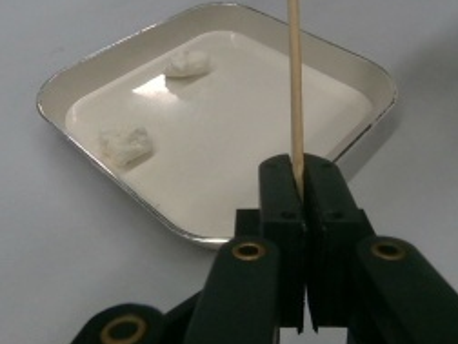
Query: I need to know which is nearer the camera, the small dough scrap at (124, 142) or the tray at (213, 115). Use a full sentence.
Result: Out of the small dough scrap at (124, 142) and the tray at (213, 115), closest to the camera is the small dough scrap.
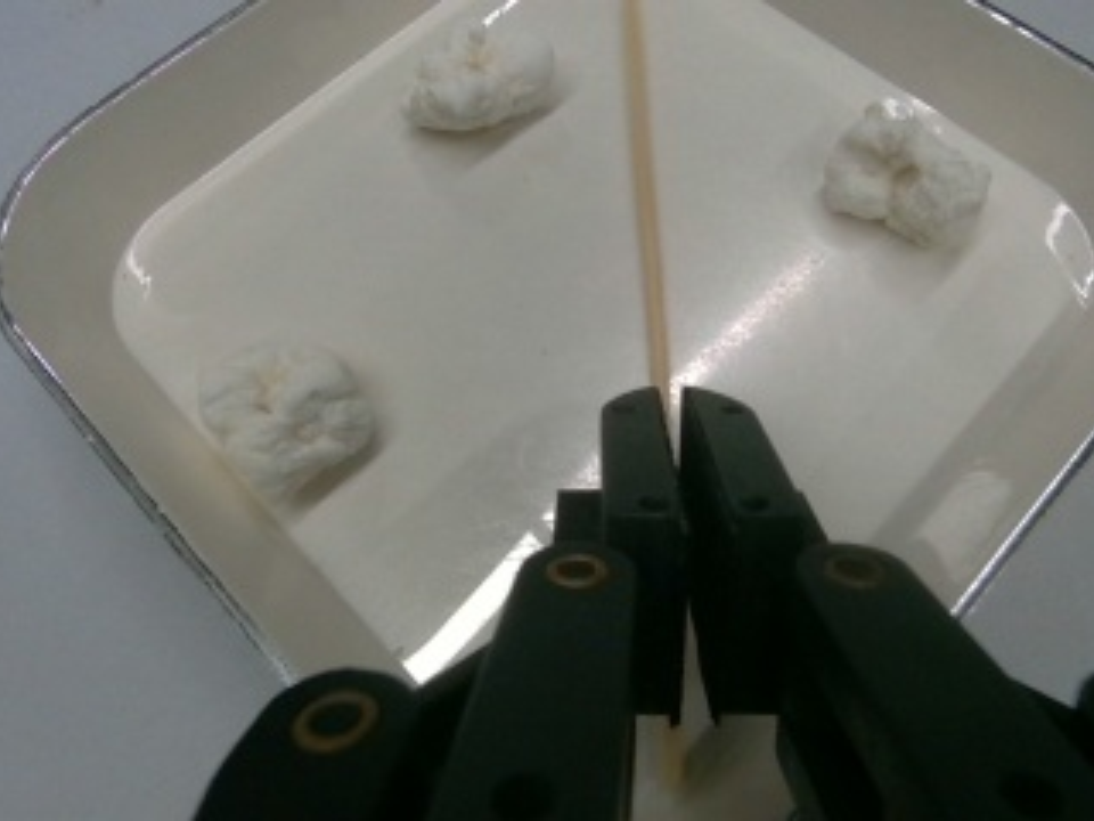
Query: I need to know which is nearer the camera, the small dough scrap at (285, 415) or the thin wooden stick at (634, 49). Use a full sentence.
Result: Out of the small dough scrap at (285, 415) and the thin wooden stick at (634, 49), closest to the camera is the small dough scrap.
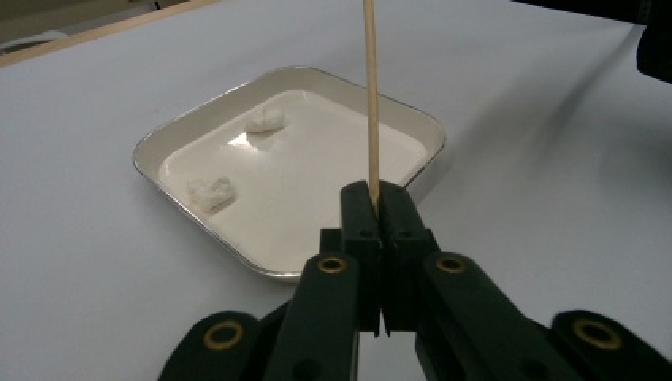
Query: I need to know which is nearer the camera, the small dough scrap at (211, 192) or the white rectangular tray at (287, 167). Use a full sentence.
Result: Out of the small dough scrap at (211, 192) and the white rectangular tray at (287, 167), closest to the camera is the small dough scrap.
